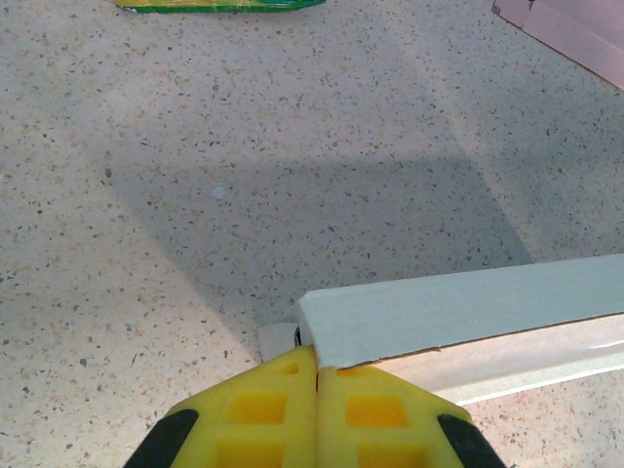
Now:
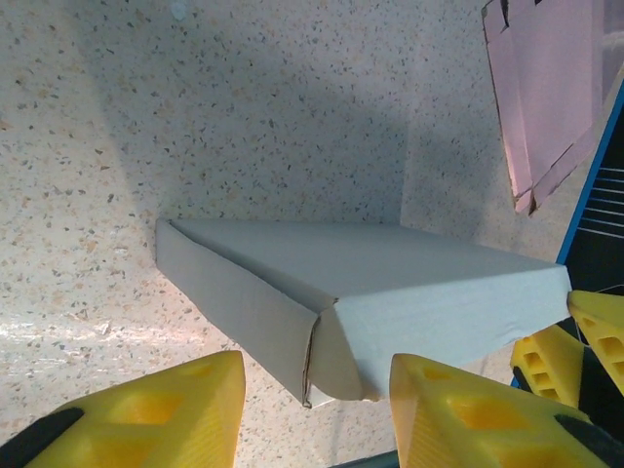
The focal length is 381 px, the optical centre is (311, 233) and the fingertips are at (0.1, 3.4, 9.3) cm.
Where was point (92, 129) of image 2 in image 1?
[193, 307]
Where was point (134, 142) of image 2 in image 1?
[226, 302]
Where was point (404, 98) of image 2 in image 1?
[455, 132]
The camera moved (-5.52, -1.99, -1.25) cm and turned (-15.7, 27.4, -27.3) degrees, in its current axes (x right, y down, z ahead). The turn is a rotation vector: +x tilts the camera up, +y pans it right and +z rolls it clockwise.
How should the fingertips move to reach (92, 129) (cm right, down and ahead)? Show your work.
Same point in image 1: (193, 307)
Lens distortion: small
With the camera's turn undone = (193, 307) rotated by (15.7, -27.4, 27.3) degrees = (-63, 71)
Parallax in x = -63 − 92 = -155 px
Pixels from centre = -63 − 311 = -374 px
Depth = (focal length × move right − pixels from centre × move ahead) / parallax = (381 × (-5.52) − (-374) × (-1.25)) / (-155) = (-2103.12 − 467.5) / (-155) = -2570.62 / (-155) = 16.6 cm
Right of the camera ≈ -9.7 cm
Down from the camera ≈ -4.6 cm
From the fingertips = (right, down, depth) − fingertips = (-9.7, -4.6, 16.6) − (0.1, 3.4, 9.3) = (-9.8, -8.0, 7.3) cm
Would the fingertips close on that exact spot? no
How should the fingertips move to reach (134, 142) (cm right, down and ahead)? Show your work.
Same point in image 1: (226, 302)
Lens distortion: small
With the camera's turn undone = (226, 302) rotated by (15.7, -27.4, 27.3) degrees = (-6, 90)
Parallax in x = -6 − 134 = -140 px
Pixels from centre = -6 − 311 = -317 px
Depth = (focal length × move right − pixels from centre × move ahead) / parallax = (381 × (-5.52) − (-317) × (-1.25)) / (-140) = (-2103.12 − 396.25) / (-140) = -2499.37 / (-140) = 17.9 cm
Right of the camera = (x − centre x) × depth / focal length = (134 − 311) × 17.9 / 381 = -8.3 cm
Down from the camera = (y − centre y) × depth / focal length = (142 − 233) × 17.9 / 381 = -4.3 cm
From the fingertips = (right, down, depth) − fingertips = (-8.3, -4.3, 17.9) − (0.1, 3.4, 9.3) = (-8.4, -7.7, 8.6) cm
Would the fingertips close on that exact spot? no
